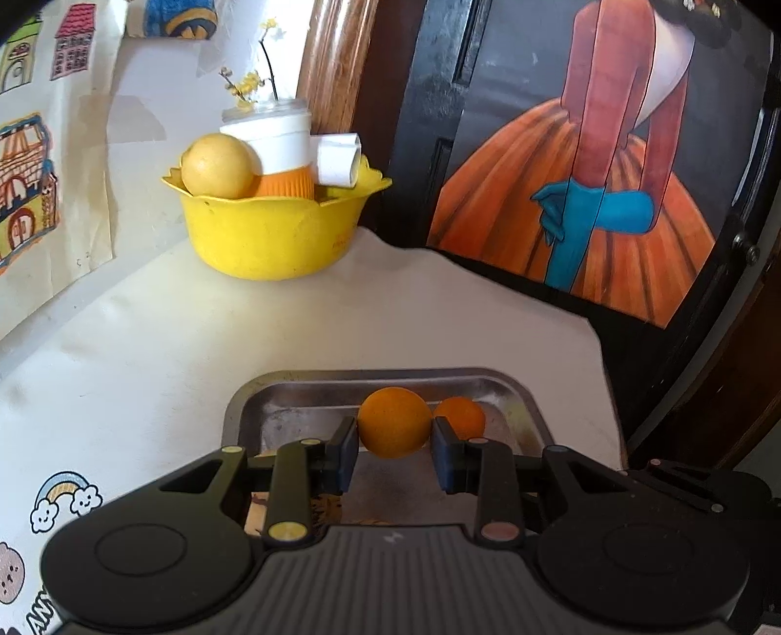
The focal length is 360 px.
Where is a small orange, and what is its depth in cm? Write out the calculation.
Pixel: (394, 419)
Edges: (394, 387), (394, 457)
Span in the image = 457 - 387 = 70 px
Actual span ≈ 3.0 cm
Depth = focal length * actual span / span in the image = 360 * 3.0 / 70 = 15.4 cm
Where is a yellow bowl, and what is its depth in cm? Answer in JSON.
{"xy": [264, 237], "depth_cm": 26.2}
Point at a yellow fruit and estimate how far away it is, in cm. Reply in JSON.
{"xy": [218, 164], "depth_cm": 21.2}
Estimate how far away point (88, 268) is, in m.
0.23
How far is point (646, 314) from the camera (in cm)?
65.9
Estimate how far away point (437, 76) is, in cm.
47.8
